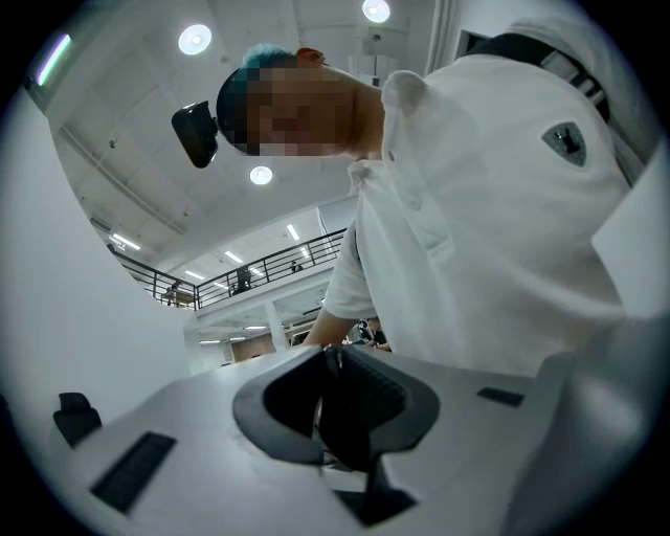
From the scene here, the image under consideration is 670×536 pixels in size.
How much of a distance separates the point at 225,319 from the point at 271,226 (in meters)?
3.53

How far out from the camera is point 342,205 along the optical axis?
4.67 metres

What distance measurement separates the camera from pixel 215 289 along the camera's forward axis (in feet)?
14.27

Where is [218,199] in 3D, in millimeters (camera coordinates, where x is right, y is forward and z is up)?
(-3506, 4024, 2077)

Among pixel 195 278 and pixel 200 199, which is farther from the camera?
pixel 195 278

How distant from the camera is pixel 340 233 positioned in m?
4.54

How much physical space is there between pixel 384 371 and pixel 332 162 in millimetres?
5288

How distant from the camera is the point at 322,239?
4.54m

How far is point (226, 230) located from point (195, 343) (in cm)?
413.5

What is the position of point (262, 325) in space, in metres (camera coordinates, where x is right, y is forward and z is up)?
(-2.729, 5.653, -2.274)

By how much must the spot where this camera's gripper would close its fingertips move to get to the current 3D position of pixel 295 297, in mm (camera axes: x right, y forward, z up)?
(-1005, 4076, -793)

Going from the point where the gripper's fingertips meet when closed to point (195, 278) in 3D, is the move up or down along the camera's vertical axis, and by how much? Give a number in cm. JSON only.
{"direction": "down", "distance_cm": 50.2}

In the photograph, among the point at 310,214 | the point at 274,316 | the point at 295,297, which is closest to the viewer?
the point at 274,316

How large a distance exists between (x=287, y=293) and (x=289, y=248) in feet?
4.39

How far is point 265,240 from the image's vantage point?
606.0 cm

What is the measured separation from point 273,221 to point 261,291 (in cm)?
223.7

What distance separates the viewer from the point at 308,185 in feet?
14.57

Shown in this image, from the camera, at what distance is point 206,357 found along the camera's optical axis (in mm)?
4496

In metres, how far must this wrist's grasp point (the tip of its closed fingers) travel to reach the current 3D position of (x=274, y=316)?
3.81

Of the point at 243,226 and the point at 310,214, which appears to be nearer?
the point at 243,226

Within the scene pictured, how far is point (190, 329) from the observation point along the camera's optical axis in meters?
3.43

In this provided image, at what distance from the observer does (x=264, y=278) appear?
4326 millimetres

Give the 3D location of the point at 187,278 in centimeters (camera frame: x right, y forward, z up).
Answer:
(-644.7, 559.3, -54.7)

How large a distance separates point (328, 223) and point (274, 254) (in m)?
1.84

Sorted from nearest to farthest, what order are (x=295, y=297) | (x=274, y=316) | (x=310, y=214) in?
(x=274, y=316)
(x=295, y=297)
(x=310, y=214)

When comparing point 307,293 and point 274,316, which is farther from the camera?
point 307,293
